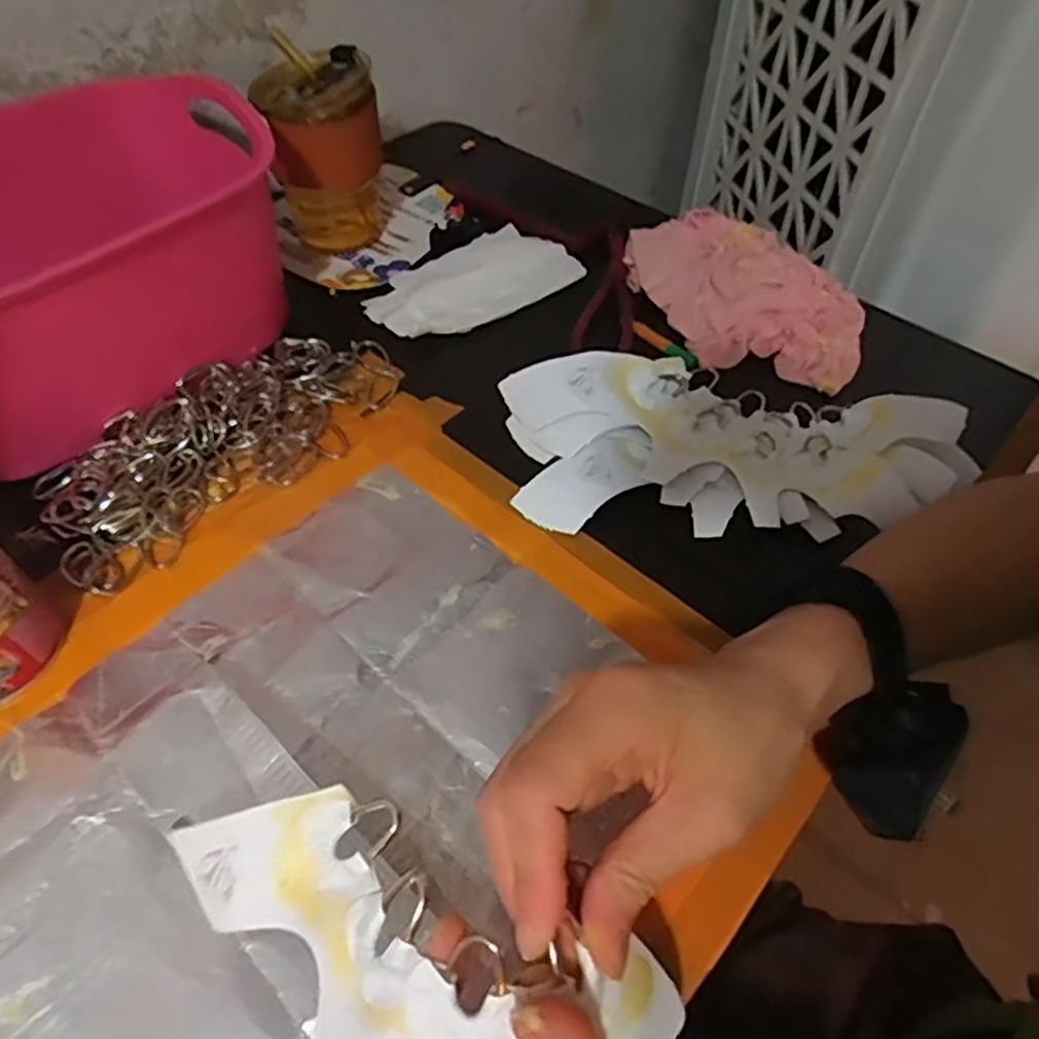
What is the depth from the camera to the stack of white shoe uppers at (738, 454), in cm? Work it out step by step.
Opposite edges: (515, 442), (970, 457)
Actual span parallel to the image plane ≈ 26.2 cm
Span in the image = sqrt((970 - 515)^2 + (457 - 442)^2) = 455 px
Focal length ≈ 720 px
Distance from the camera = focal length * actual span / span in the image = 720 * 26.2 / 455 = 41.5 cm
